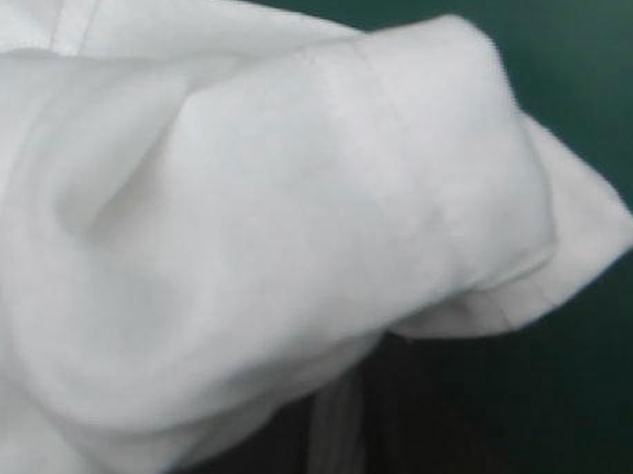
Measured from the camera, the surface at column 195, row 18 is 4 inches away.
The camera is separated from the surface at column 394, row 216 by 3 inches.
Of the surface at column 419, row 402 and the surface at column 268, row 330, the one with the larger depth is the surface at column 419, row 402.
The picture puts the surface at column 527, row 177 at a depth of 3 inches.
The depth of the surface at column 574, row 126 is 4 inches.
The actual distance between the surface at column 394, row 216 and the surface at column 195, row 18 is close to 2 inches.
